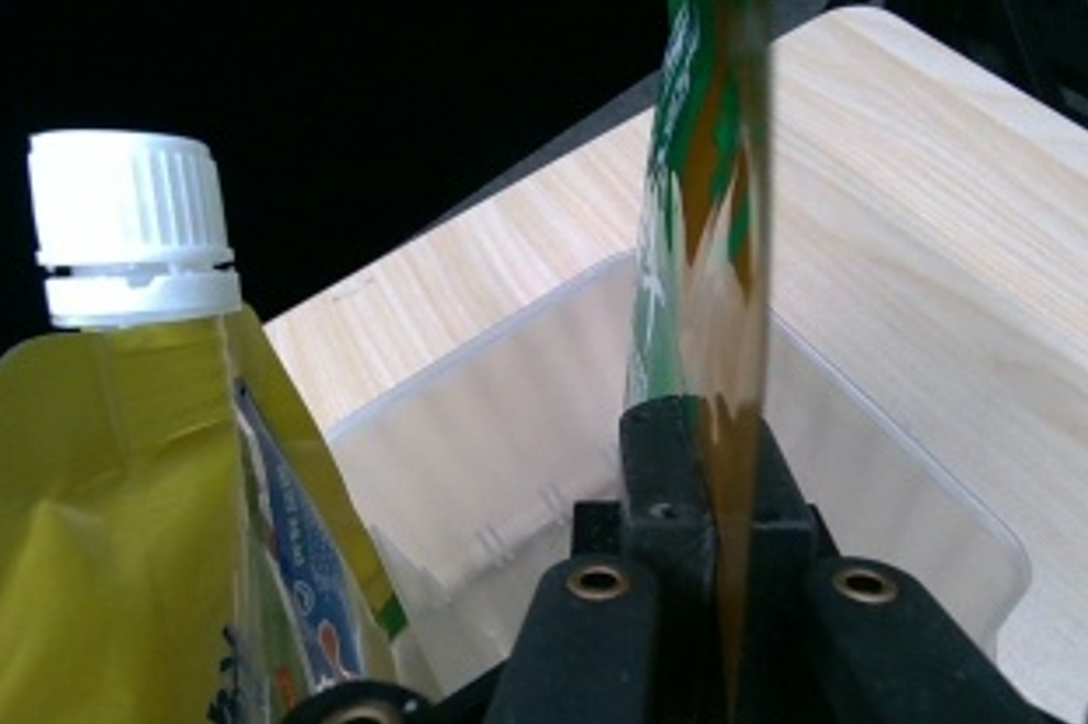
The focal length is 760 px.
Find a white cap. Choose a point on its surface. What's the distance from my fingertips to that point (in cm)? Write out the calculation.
Where the fingertips would meet: pixel (671, 461), depth: about 11.2 cm
White cap: pixel (124, 183), depth: about 8.4 cm
Ahead = object depth - fingertip depth = 8.4 - 11.2 = -2.8 cm
Right of the fingertips: about -6.3 cm
Down from the fingertips: about -3.3 cm
Straight-line distance = sqrt(ahead^2 + right^2 + down^2) = sqrt((-2.8)^2 + (-6.3)^2 + (-3.3)^2) = 7.6 cm
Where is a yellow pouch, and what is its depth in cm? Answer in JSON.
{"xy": [57, 585], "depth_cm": 6.8}
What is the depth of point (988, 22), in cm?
116.0
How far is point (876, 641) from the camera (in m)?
0.064
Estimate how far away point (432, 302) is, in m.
0.333
